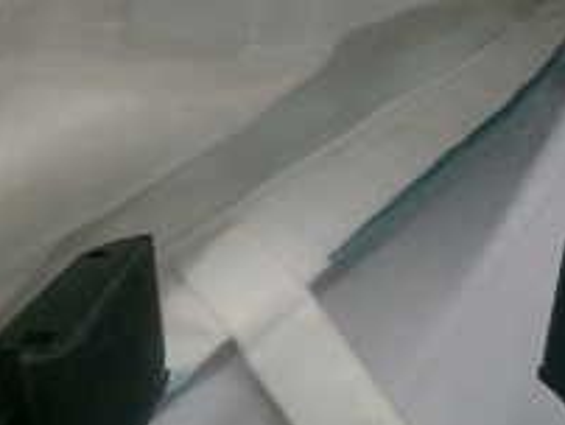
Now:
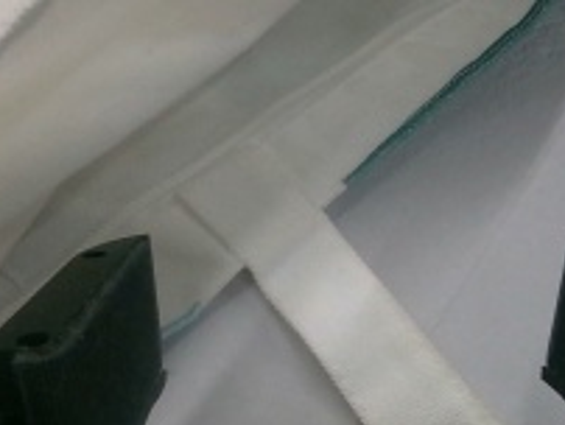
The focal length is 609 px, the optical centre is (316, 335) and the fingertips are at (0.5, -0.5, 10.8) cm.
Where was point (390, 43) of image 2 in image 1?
[381, 125]
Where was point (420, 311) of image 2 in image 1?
[394, 388]
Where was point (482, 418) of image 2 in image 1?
out of view
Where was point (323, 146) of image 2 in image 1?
[311, 223]
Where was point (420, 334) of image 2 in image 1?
[393, 409]
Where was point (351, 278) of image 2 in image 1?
[329, 352]
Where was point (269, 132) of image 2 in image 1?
[263, 207]
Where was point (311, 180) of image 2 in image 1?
[299, 255]
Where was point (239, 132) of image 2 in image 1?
[234, 206]
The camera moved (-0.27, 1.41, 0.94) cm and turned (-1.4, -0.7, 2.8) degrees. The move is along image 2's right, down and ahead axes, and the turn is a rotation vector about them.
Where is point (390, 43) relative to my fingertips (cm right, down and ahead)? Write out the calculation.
Same point in image 1: (381, 125)
Lens distortion: small
Without the rotation = (381, 125) rotated by (1.4, 0.7, -2.8) degrees = (378, 105)
Parallax in y = 105 - 43 = 62 px
Pixels from centre = 105 - 335 = -230 px
Depth = (focal length × move down - pixels from centre × move ahead) / parallax = (609 × 1.41 - (-230) × 0.94) / 62 = (858.69 - (-216.2)) / 62 = 1074.89 / 62 = 17.3 cm
Right of the camera = (x - centre x) × depth / focal length = (390 - 316) × 17.3 / 609 = 2.1 cm
Down from the camera = (y - centre y) × depth / focal length = (43 - 335) × 17.3 / 609 = -8.3 cm
Offset = (right, down, depth) - fingertips = (2.1, -8.3, 17.3) - (0.5, -0.5, 10.8) = (1.6, -7.8, 6.5) cm
Is that point where the fingertips would close? no
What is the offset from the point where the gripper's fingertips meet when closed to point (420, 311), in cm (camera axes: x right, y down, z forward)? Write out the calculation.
Same point in image 1: (394, 388)
Lens distortion: small
Without the rotation = (394, 388) rotated by (1.4, 0.7, -2.8) degrees = (404, 369)
Parallax in y = 369 - 311 = 58 px
Pixels from centre = 369 - 335 = 34 px
Depth = (focal length × move down - pixels from centre × move ahead) / parallax = (609 × 1.41 - 34 × 0.94) / 58 = (858.69 - 31.96) / 58 = 826.73 / 58 = 14.3 cm
Right of the camera = (x - centre x) × depth / focal length = (420 - 316) × 14.3 / 609 = 2.4 cm
Down from the camera = (y - centre y) × depth / focal length = (311 - 335) × 14.3 / 609 = -0.6 cm
Offset = (right, down, depth) - fingertips = (2.4, -0.6, 14.3) - (0.5, -0.5, 10.8) = (1.9, -0.1, 3.5) cm
Is that point where the fingertips would close? no
